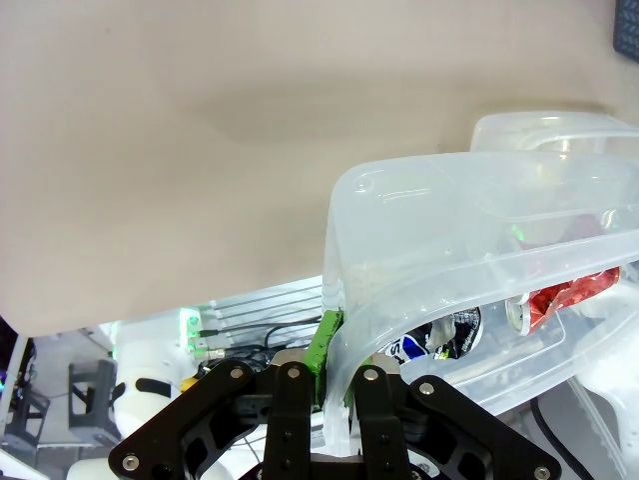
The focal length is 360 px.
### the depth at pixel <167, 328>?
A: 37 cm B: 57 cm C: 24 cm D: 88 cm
B

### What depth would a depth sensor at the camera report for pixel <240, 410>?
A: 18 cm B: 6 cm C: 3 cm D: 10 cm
D

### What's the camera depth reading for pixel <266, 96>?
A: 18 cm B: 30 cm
B

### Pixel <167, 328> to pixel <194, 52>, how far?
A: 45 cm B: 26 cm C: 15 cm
A

